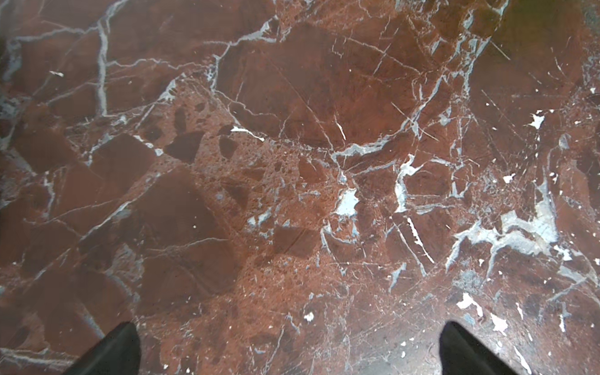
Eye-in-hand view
Prompt: Is the surface at column 468, row 353 set back farther from the camera than the surface at column 112, row 57? (Y/N)
Response: N.

Prompt: Between the surface at column 386, row 311 and the surface at column 44, row 16, which is further from where the shot was taken?
Response: The surface at column 44, row 16.

Prompt: the depth at the table at column 326, row 85 (mm)? A rough figure will do.
Response: 241 millimetres.

Prompt: please estimate depth for the surface at column 42, row 195
(Unit: mm) A rough figure will do.
Response: 227 millimetres.

